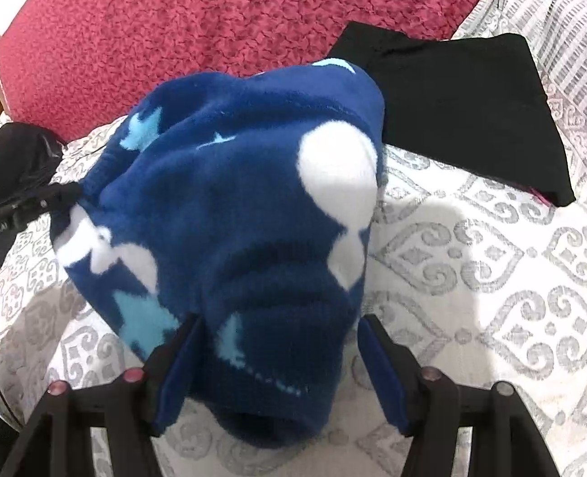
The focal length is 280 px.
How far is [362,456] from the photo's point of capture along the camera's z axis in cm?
11.8

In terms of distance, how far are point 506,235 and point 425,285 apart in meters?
0.09

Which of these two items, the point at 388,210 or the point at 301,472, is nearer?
the point at 301,472

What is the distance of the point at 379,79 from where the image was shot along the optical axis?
0.848ft

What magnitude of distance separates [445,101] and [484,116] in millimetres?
44

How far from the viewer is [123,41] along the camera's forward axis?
1.140 ft

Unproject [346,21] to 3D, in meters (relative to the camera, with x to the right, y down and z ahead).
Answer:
(0.080, -0.319, 0.311)

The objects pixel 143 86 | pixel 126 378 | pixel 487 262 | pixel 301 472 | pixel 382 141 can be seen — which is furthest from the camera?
pixel 143 86

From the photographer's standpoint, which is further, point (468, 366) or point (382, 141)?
point (382, 141)

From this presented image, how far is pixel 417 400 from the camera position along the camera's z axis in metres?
0.06

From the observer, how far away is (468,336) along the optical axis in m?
0.15

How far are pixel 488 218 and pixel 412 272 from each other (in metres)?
0.09

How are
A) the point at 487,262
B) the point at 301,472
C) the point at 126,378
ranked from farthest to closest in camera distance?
1. the point at 487,262
2. the point at 301,472
3. the point at 126,378

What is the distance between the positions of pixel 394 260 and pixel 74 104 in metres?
0.73

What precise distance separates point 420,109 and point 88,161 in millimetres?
608

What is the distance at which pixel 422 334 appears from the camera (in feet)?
0.52

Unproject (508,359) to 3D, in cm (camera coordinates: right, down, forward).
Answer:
(14.3, 7.6, 12.9)

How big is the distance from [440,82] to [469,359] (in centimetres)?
27.6

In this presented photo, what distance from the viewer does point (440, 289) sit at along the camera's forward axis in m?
0.17

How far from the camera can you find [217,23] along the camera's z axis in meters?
0.33

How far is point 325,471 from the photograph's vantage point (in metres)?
0.12

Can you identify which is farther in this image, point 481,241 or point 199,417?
point 481,241

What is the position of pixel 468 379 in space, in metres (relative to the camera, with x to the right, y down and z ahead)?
(0.110, 0.085, 0.130)
